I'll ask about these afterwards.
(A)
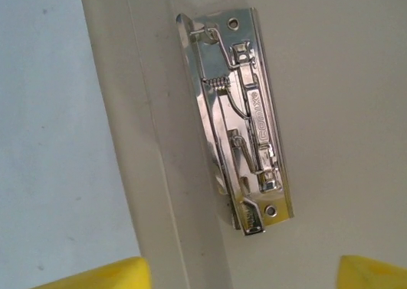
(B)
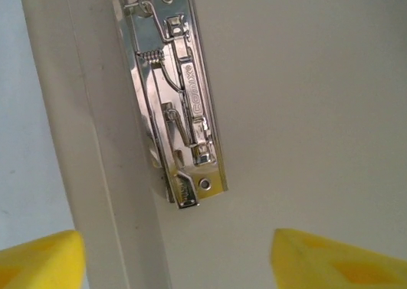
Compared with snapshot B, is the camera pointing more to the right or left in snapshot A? Left
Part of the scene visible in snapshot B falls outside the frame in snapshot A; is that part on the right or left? Right
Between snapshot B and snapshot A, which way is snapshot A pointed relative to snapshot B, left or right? Left
